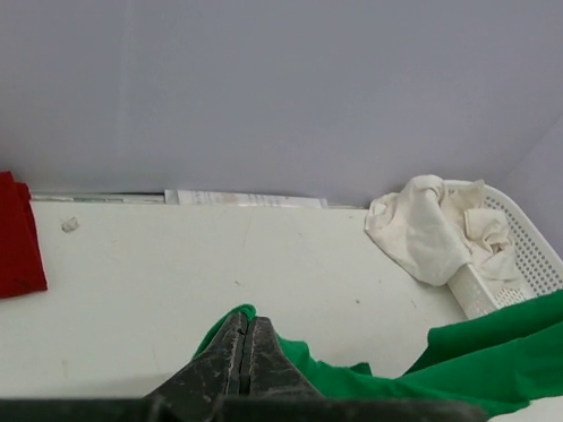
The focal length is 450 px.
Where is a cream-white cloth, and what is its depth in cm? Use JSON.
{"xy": [435, 231], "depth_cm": 80.8}
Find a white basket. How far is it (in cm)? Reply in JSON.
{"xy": [545, 274], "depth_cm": 86.3}
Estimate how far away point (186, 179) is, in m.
0.782
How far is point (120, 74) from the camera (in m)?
0.601
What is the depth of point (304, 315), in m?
0.697
